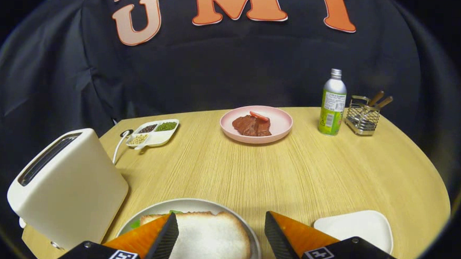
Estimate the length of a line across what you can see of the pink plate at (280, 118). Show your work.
Actual size ≈ 20.8 cm
Edge pixels: (220, 124), (292, 124)
Size in the image = 292 − 220 = 72 px
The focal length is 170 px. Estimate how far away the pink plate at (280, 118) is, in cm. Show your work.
Depth = focal length × actual size / size in the image = 170 × 20.8 / 72 = 49.1 cm
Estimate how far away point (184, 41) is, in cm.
57.6
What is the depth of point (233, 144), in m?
0.438
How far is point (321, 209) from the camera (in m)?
0.225
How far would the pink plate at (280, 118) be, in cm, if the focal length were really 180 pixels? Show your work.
Depth = focal length × actual size / size in the image = 180 × 20.8 / 72 = 52.0 cm
